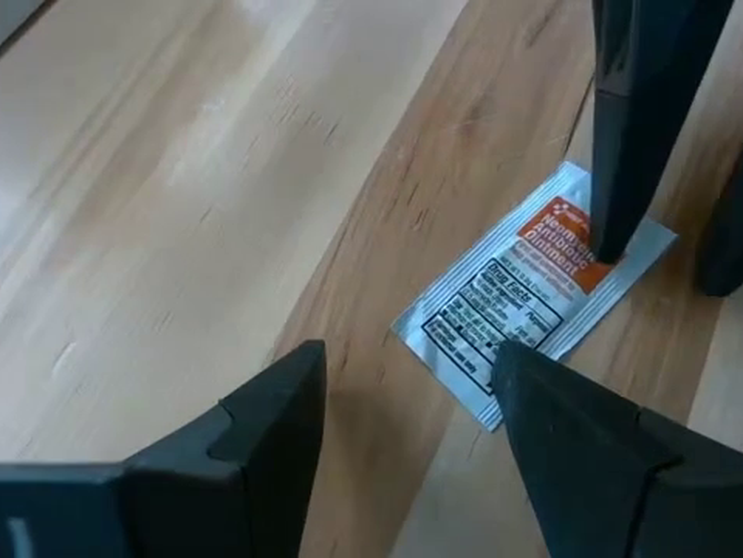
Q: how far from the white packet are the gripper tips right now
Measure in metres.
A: 0.029 meters
